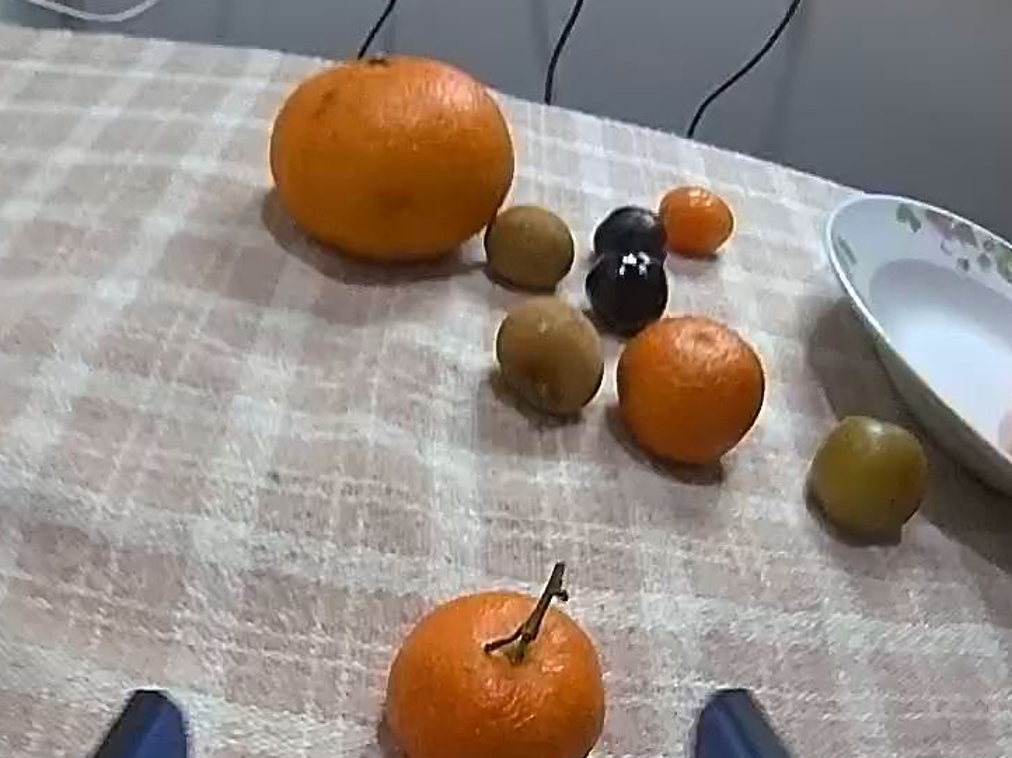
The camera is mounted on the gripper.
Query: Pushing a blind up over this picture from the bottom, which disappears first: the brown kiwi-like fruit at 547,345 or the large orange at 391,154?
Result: the brown kiwi-like fruit
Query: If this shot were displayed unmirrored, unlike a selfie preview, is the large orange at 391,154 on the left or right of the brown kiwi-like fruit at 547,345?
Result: left
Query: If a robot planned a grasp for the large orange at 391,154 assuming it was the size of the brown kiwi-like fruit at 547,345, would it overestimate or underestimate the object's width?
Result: underestimate
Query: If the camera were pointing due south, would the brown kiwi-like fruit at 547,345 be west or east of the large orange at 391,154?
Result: west
